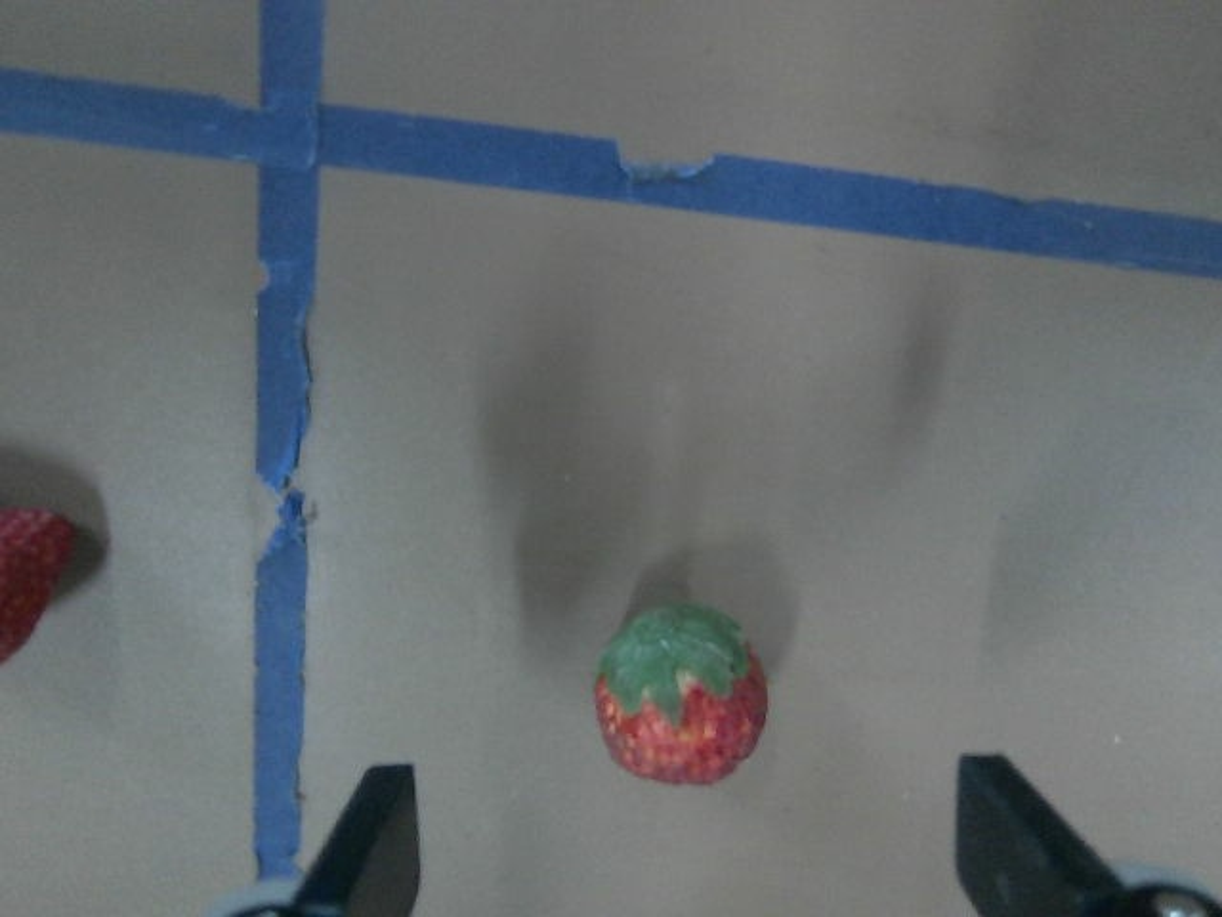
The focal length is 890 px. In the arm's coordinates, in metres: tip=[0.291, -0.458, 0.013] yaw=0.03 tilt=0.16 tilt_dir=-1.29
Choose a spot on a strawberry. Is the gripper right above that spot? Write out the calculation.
Strawberry: at (680, 688)
Going straight down, the gripper lands at: (681, 780)
Offset right in the image ≈ 0.000 m
Offset up in the image ≈ 0.020 m
Image right, in the arm's axes = (cos(yaw), sin(yaw)) = (cos(0.03), sin(0.03)) = (1.000, 0.030)
Image up, in the arm's axes = (-sin(yaw), cos(yaw)) = (-0.030, 1.000)
Move = offset right × image right + offset up × image up = 0.000 × (1.000, 0.030) + 0.020 × (-0.030, 1.000) = (-0.001, 0.020) m
Goal = tip + move = (0.291, -0.458) + (-0.001, 0.020) = (0.290, -0.438) m
Distance to move = √((-0.001)² + 0.020²) = 0.02002 m
Lined up (within 0.02 m)? 0.02002 ≥ 0.02, so no
